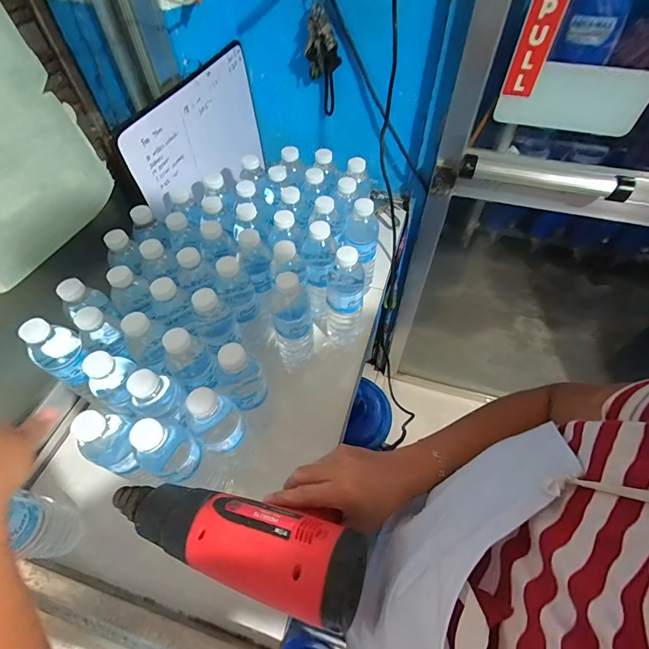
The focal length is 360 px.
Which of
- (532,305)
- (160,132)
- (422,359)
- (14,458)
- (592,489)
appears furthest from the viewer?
(532,305)

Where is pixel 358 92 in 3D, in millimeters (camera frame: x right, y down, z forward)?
(70, -479, 746)

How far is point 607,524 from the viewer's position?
21.4 centimetres

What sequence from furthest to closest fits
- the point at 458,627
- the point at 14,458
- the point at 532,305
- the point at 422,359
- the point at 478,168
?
the point at 532,305 > the point at 422,359 > the point at 478,168 > the point at 14,458 > the point at 458,627

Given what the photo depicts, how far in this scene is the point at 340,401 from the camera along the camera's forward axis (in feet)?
2.00

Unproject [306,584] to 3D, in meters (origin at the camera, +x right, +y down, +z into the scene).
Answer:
(-0.014, 0.201, 0.279)

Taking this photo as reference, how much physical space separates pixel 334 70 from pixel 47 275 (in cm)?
66.5

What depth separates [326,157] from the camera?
2.191 ft

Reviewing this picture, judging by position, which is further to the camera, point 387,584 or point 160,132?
point 160,132

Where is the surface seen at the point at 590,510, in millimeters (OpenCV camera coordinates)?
(167, 116, 226)

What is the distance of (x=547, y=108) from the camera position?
65.9cm

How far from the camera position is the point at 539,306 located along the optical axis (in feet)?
6.02

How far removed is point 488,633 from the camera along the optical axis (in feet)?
0.65

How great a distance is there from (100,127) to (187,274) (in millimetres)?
497

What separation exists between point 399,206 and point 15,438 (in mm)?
835

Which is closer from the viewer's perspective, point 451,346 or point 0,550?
point 0,550

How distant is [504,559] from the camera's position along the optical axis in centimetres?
23.4

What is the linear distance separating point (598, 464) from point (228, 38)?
0.94 metres

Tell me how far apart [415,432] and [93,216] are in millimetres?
1366

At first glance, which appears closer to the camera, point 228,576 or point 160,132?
point 228,576

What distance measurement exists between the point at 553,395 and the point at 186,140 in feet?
2.34

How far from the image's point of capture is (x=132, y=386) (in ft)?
1.34

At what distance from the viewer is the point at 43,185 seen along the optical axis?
0.47 metres
